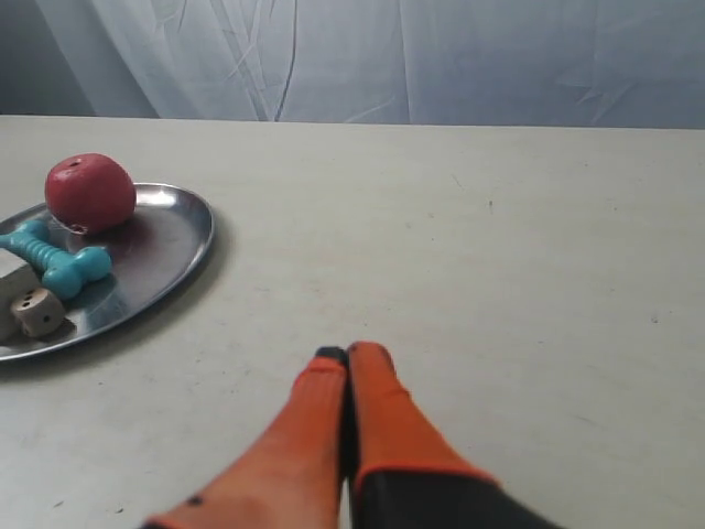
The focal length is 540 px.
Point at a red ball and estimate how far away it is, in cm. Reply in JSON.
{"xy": [89, 192], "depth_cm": 52.8}
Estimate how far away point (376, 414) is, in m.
0.09
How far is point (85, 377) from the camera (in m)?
0.40
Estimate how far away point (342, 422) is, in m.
0.09
